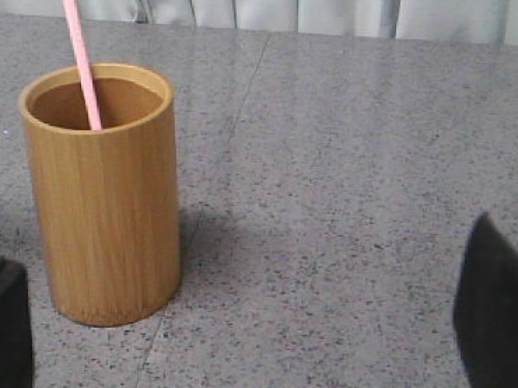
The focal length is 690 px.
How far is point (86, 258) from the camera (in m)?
0.374
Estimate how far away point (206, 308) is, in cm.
40.9
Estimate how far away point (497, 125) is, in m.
0.597
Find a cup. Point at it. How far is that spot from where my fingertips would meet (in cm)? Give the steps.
Where the fingertips would meet: at (242, 302), depth ≈ 11.7 cm
Cup: at (104, 184), depth ≈ 34.9 cm
Forward = object depth - fingertip depth = 34.9 - 11.7 = 23.2 cm
Right of the fingertips ≈ -6.4 cm
Down from the fingertips ≈ 0.4 cm
Total distance = √(forward² + right² + down²) = √(23.2² + (-6.4)² + 0.4²) = 24.1 cm
